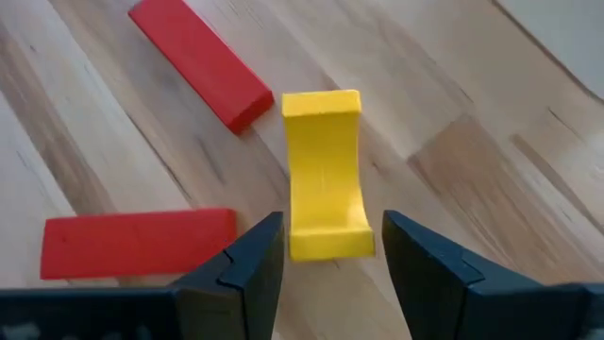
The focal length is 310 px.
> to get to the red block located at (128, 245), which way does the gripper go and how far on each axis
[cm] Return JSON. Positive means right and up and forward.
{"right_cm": -8, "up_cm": -1, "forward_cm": 1}
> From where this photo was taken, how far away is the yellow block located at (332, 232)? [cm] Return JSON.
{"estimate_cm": 11}
